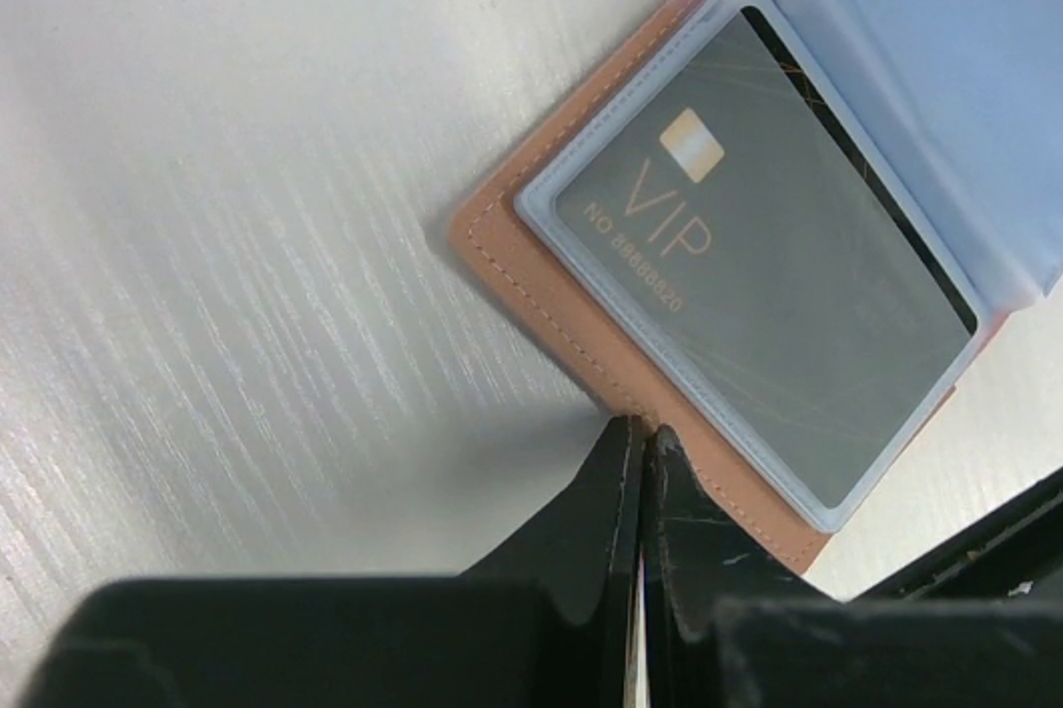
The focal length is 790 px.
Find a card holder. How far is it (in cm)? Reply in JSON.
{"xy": [1009, 83], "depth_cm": 16.5}
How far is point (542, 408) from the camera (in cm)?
14.5
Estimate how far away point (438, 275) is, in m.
0.135
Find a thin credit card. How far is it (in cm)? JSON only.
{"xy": [733, 207], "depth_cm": 14.5}
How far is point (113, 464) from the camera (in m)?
0.120
